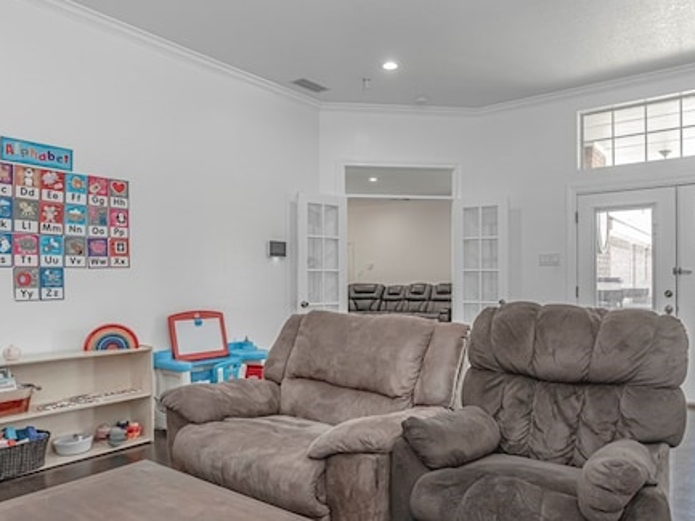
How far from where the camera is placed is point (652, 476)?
5.10 feet

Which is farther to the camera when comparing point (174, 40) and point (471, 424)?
point (174, 40)

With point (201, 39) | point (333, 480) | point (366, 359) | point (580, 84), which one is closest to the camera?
point (333, 480)

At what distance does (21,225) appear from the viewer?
364 cm

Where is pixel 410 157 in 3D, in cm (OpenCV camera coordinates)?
(69, -111, 607)

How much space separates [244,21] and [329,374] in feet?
9.11

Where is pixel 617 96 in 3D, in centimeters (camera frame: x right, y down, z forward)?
(260, -157, 532)

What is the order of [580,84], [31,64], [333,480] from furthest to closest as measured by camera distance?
1. [580,84]
2. [31,64]
3. [333,480]

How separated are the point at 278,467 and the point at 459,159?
4.68 meters

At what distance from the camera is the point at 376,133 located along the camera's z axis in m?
6.04

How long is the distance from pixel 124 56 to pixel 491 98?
351 centimetres

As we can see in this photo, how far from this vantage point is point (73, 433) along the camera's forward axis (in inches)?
149

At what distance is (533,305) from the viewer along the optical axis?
2466 millimetres

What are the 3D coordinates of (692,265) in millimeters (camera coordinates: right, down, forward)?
(3113, 46, 4868)

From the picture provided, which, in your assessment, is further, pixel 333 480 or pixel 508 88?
pixel 508 88

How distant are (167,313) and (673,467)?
147 inches

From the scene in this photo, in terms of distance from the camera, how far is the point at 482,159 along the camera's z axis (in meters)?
6.09

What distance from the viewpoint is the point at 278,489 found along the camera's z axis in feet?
6.97

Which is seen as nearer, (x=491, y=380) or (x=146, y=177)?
(x=491, y=380)

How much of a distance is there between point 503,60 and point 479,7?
1000 millimetres

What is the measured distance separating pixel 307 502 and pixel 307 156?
4.29 metres

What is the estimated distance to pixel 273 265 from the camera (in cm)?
546

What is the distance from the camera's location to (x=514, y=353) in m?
2.34
